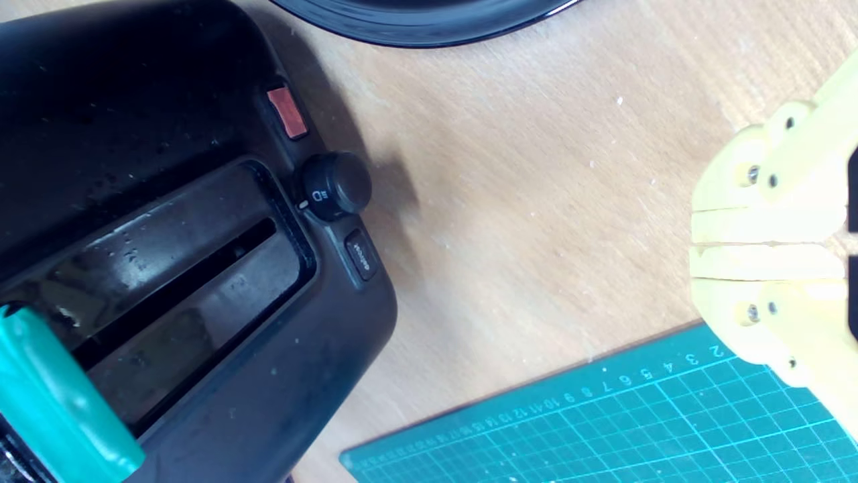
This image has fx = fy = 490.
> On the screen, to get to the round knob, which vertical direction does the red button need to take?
down
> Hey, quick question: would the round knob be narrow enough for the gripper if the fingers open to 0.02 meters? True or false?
false
